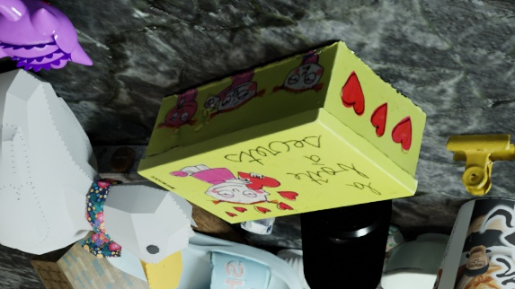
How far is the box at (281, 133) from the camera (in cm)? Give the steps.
Opposite edges: (138, 167), (425, 122)
True span ≈ 24.3 cm
Apparent span = √((425 - 138)² + (167 - 122)²) = 291 px
Focal length ≈ 820 px
Depth = focal length · true span / apparent span = 820 · 24.3 / 291 = 68.5 cm
